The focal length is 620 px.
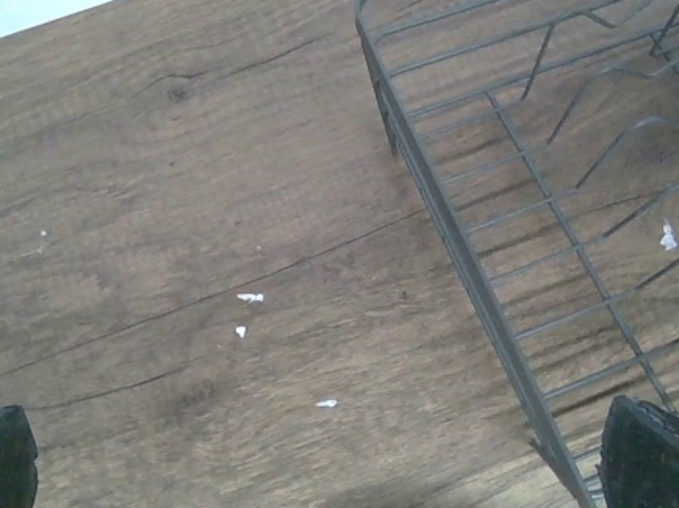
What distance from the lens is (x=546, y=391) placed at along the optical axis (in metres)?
0.323

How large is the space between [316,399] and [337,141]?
0.498 ft

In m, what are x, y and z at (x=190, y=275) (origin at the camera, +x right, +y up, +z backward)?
(-0.085, -0.012, -0.348)

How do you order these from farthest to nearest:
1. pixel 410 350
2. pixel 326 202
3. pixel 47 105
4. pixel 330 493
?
pixel 47 105 > pixel 326 202 > pixel 410 350 > pixel 330 493

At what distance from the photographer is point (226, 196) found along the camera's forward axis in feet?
1.188

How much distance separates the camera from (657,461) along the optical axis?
0.271ft

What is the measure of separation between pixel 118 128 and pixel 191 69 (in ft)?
0.202

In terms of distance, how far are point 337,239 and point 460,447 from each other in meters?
0.127

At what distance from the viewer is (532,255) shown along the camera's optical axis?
345 millimetres

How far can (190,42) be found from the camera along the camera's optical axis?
1.303 ft

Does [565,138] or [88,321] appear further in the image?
[565,138]

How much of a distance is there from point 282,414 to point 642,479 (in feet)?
0.827

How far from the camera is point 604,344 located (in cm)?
32.9

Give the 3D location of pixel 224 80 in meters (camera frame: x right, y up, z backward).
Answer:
(-0.074, 0.112, -0.387)

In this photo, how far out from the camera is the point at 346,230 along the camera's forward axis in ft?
1.159

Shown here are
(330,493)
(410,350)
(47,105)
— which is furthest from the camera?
(47,105)

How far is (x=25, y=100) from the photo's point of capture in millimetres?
387

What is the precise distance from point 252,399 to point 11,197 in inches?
7.71

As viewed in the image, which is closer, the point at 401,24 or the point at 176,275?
the point at 176,275

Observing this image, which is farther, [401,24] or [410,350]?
[401,24]

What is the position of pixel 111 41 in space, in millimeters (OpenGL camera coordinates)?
(-154, 144, -400)

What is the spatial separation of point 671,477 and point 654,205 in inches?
12.17

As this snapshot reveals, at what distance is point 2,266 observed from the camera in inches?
13.88
